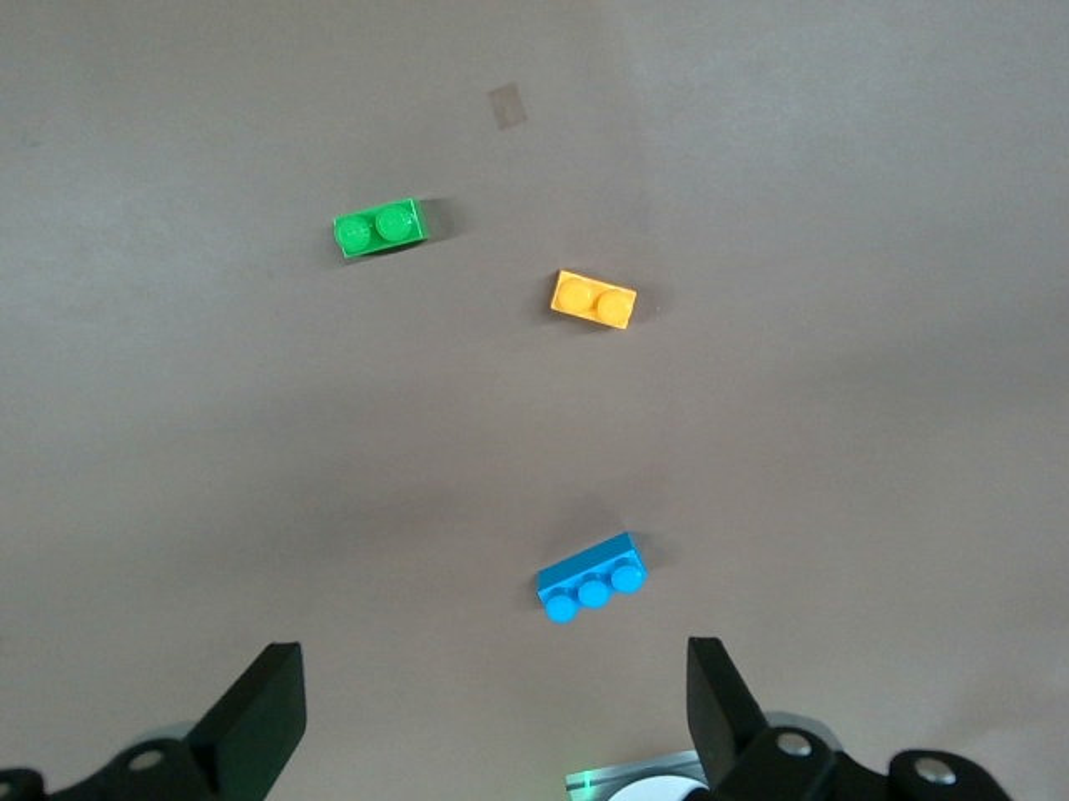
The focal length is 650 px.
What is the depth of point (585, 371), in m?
0.559
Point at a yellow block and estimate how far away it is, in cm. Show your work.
Position in the image: (588, 299)
Opposite edges: (556, 289), (630, 310)
Apparent span = √((630 − 556)² + (310 − 289)²) = 77 px
True span ≈ 5.9 cm
Depth = focal length × true span / apparent span = 650 × 5.9 / 77 = 49.8 cm
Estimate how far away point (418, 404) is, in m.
0.563
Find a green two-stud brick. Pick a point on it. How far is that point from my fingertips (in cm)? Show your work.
Where the fingertips would meet: at (499, 652), depth ≈ 16.4 cm
Green two-stud brick: at (388, 226), depth ≈ 47.3 cm
Ahead = object depth − fingertip depth = 47.3 − 16.4 = 30.9 cm
Right of the fingertips ≈ -10.0 cm
Down from the fingertips ≈ -19.5 cm
Total distance = √(ahead² + right² + down²) = √(30.9² + (-10.0)² + (-19.5)²) = 37.9 cm
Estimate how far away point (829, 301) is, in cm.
54.7
